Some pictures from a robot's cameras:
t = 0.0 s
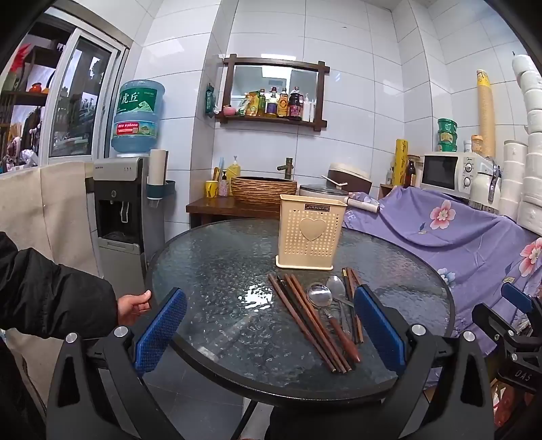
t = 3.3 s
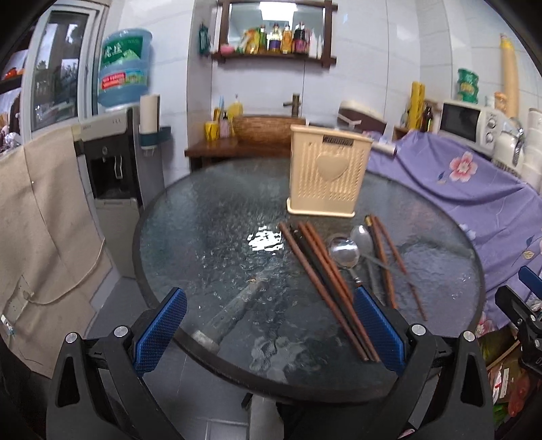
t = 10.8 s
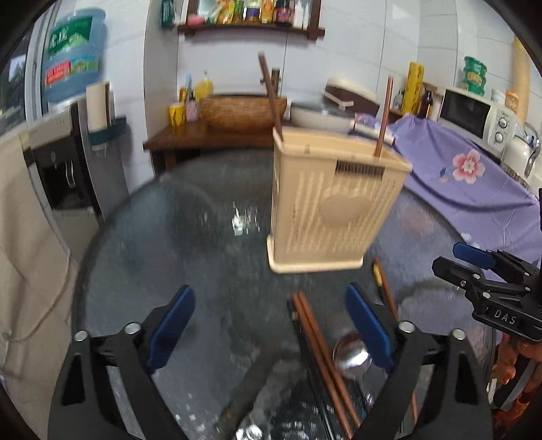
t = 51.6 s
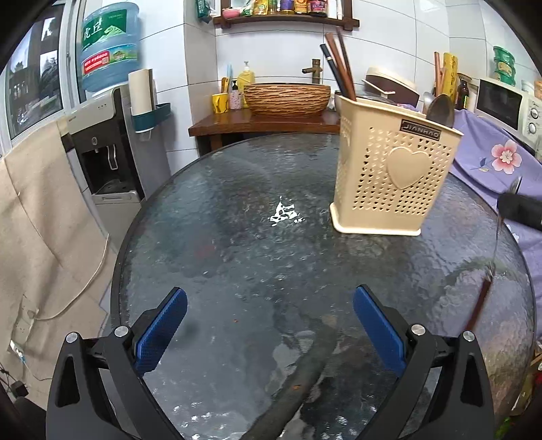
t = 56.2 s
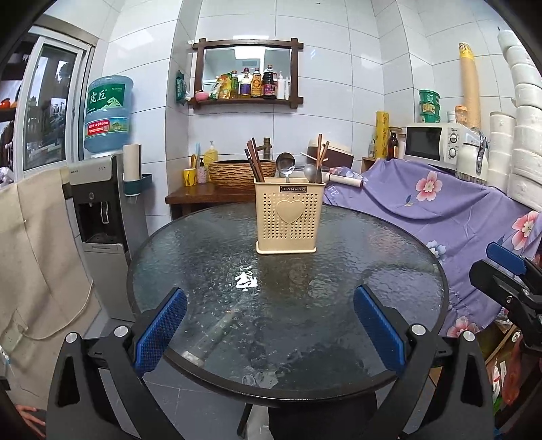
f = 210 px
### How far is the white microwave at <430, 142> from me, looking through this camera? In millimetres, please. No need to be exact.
Roughly 818 millimeters from the viewpoint.

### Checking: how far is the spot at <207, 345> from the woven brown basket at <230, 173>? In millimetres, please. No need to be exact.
About 883 millimeters.

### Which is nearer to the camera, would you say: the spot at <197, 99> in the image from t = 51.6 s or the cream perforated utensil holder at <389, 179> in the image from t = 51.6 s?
The cream perforated utensil holder at <389, 179> in the image from t = 51.6 s is nearer the lens.

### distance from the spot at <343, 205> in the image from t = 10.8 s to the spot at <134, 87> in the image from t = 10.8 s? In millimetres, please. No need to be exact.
approx 892 millimeters

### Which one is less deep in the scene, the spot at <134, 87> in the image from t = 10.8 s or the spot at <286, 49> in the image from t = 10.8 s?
The closer one is the spot at <134, 87> in the image from t = 10.8 s.

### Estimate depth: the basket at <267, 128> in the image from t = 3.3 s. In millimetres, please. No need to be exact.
Looks like 872 millimeters.

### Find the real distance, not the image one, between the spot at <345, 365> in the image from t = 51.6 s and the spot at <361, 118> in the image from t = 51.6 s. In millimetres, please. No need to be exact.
Straight line: 211 millimeters.

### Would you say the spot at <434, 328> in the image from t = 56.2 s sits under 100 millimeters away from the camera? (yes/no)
No.

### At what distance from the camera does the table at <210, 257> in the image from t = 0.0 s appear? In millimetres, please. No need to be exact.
Roughly 485 millimeters.

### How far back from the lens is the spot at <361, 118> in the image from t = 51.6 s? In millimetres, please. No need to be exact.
Its depth is about 154 millimeters.

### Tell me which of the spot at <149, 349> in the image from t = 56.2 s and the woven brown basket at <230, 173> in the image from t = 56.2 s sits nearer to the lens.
The spot at <149, 349> in the image from t = 56.2 s is nearer the lens.

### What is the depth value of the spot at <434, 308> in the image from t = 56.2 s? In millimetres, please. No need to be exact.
Looks like 262 millimeters.

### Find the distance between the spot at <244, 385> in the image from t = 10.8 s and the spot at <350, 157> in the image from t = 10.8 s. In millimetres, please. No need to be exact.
That's roughly 228 millimeters.

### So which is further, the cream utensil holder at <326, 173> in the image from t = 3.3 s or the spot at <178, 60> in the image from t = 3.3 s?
The spot at <178, 60> in the image from t = 3.3 s is deeper.

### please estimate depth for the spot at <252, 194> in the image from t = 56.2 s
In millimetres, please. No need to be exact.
Looks like 1006 millimeters.

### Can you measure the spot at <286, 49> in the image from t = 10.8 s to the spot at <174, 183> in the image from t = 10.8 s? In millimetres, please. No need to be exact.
It's about 1004 millimeters.

